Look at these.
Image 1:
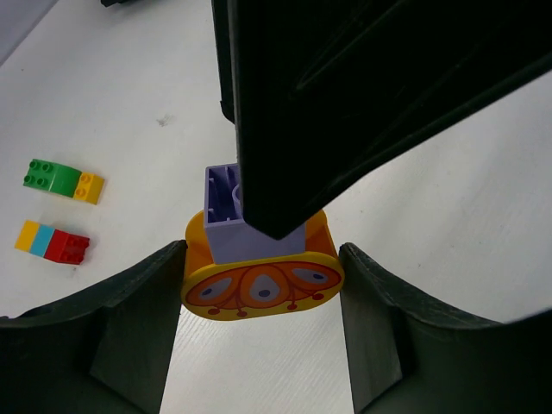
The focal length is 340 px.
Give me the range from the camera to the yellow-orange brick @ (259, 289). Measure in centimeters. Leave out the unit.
12.4
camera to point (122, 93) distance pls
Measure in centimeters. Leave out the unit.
41.0
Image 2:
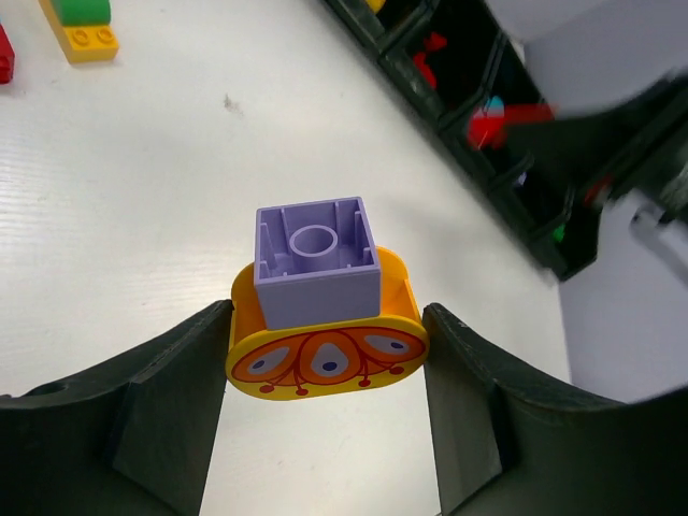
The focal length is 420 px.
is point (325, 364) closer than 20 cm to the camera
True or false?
True.
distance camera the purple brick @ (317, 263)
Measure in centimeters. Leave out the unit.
10.7
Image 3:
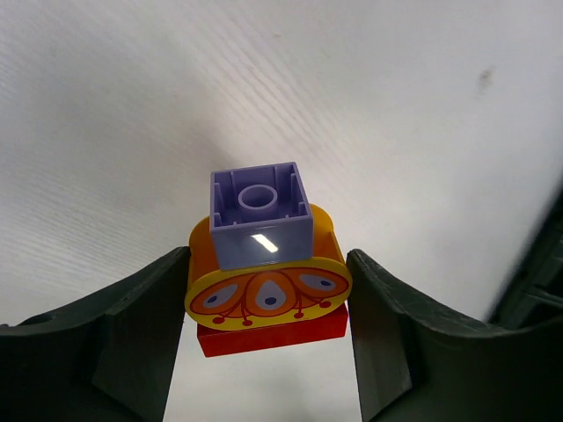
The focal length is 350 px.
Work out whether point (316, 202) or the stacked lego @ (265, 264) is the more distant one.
point (316, 202)
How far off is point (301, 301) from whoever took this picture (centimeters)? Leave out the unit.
13.1
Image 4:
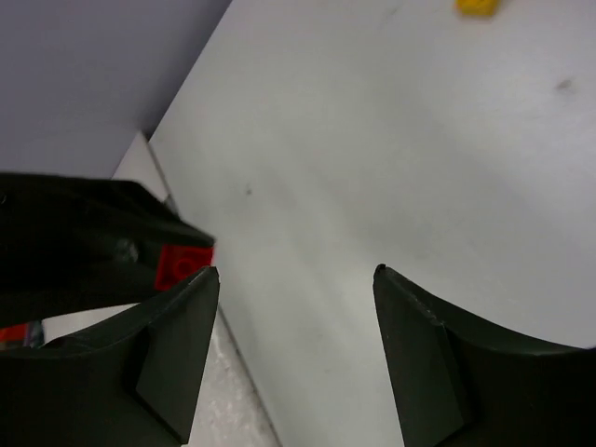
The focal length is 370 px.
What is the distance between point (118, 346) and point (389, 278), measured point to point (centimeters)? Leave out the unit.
8.5
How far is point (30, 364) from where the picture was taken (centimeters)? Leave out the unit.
4.7
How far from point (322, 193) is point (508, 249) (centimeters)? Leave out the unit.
19.8
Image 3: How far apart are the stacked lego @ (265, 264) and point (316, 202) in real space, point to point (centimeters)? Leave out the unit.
14.8
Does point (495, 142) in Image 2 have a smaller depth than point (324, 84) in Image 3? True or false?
False.
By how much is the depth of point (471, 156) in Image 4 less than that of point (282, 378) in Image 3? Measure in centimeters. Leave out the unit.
8.9
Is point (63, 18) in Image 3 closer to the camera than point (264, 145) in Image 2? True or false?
True.
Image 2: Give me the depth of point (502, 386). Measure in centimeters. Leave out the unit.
7.7
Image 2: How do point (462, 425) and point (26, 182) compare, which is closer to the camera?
point (462, 425)
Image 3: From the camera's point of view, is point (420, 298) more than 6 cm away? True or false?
True.
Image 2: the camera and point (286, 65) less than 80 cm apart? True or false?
True.
